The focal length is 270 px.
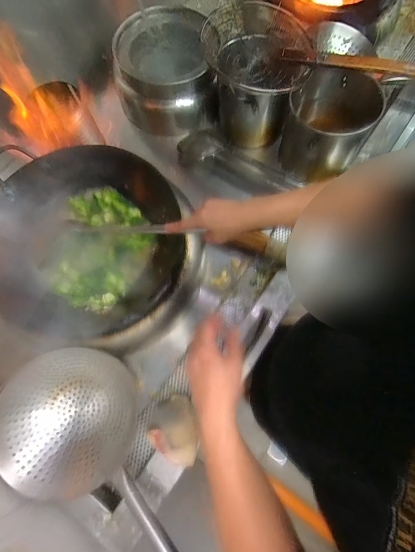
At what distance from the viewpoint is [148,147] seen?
3.303ft

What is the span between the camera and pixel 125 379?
68.0 centimetres

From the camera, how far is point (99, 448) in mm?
621

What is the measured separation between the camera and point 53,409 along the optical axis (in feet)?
2.139

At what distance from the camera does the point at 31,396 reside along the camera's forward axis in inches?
24.84

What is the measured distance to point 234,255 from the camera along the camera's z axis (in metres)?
0.769

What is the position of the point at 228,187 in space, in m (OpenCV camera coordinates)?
(0.074, -0.295, 0.877)

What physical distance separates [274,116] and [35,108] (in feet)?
1.961

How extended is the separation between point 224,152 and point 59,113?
0.450 meters

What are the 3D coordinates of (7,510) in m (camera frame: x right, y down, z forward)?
(-0.379, 0.447, 0.528)

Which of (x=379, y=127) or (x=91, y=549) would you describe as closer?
(x=91, y=549)

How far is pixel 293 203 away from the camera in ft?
1.388

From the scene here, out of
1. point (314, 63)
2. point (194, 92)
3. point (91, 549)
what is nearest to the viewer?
point (91, 549)

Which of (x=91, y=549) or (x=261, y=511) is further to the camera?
(x=91, y=549)

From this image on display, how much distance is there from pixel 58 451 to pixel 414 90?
4.864ft

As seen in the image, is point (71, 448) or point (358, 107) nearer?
point (71, 448)

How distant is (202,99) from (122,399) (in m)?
0.885

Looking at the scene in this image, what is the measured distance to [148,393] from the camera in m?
0.674

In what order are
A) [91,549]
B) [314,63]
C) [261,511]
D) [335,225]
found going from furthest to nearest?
1. [314,63]
2. [91,549]
3. [335,225]
4. [261,511]

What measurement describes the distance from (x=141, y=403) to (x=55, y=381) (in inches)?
8.25

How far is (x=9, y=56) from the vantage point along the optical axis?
0.567m

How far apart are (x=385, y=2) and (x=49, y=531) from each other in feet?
5.491

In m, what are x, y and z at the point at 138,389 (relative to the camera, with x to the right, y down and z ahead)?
(-0.171, 0.283, 0.676)
